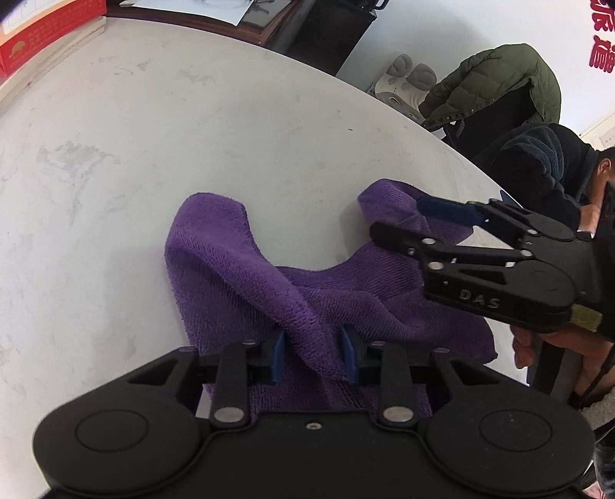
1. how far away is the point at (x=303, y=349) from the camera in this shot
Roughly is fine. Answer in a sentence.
The depth of the point at (x=303, y=349) is 13 centimeters.
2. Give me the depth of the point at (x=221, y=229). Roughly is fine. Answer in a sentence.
From where the picture was taken, the point at (x=221, y=229) is about 17 centimeters away.
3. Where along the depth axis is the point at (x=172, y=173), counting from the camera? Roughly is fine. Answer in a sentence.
The point at (x=172, y=173) appears at a camera distance of 19 centimeters.
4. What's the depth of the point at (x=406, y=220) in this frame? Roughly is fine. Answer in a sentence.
The range from the camera to the point at (x=406, y=220) is 22 centimeters.
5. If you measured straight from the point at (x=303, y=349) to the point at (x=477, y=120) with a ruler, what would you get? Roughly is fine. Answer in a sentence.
Between the point at (x=303, y=349) and the point at (x=477, y=120), the distance is 126 centimeters.
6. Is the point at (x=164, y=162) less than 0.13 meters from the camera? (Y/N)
N.
